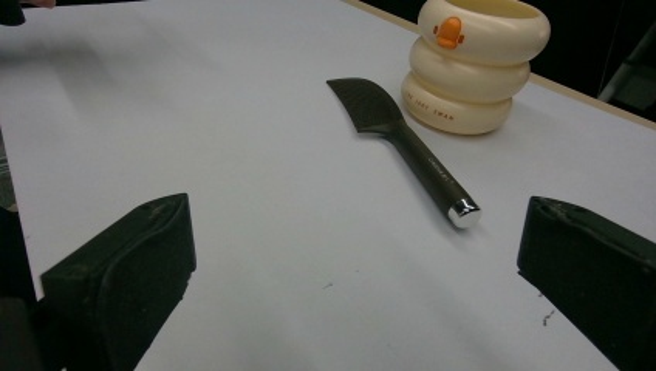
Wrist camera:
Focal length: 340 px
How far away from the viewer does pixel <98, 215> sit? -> I'd say 0.20 m.
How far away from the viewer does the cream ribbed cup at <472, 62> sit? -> I'd say 0.26 m.
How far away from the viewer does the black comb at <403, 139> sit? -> I'd say 0.27 m.
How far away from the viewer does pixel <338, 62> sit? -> I'd say 0.40 m.
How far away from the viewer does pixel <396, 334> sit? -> I'd say 0.17 m.
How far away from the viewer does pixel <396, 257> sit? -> I'd say 0.20 m.
